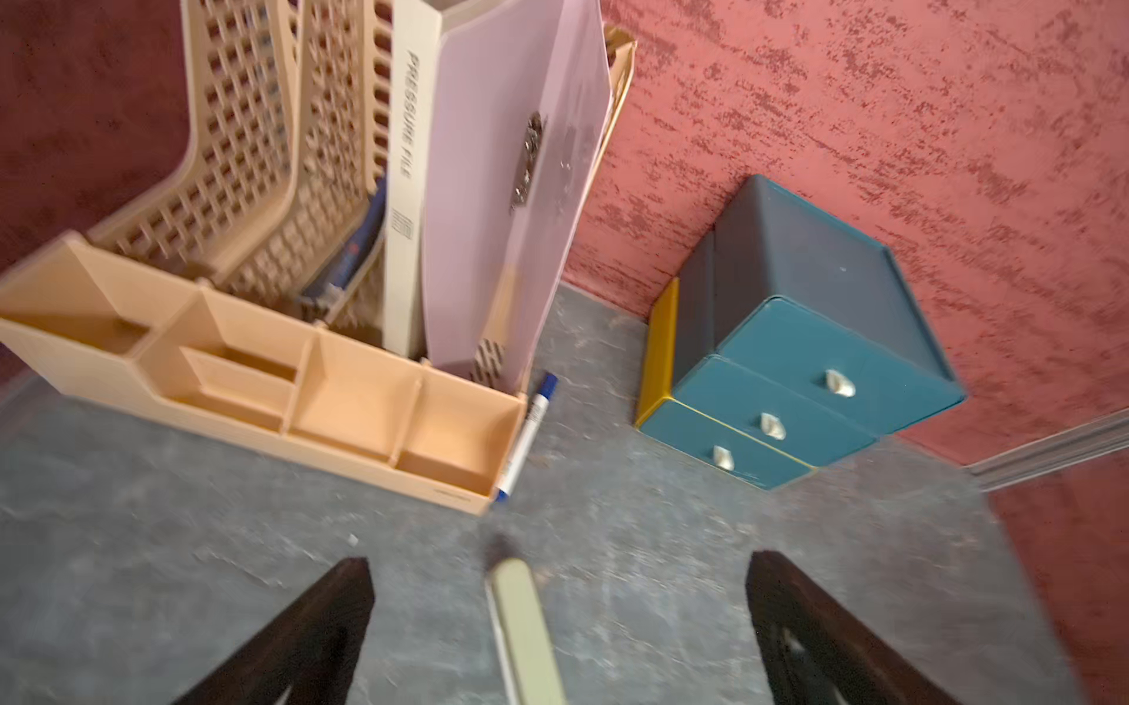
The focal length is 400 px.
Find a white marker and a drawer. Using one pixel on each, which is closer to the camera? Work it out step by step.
White marker: pixel (538, 402), depth ≈ 42.5 cm
Drawer: pixel (723, 390), depth ≈ 38.5 cm
Compare the depths: 38.5 < 42.5
Closer to the camera: drawer
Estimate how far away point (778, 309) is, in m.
0.310
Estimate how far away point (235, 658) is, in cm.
6.5
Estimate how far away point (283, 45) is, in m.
0.386
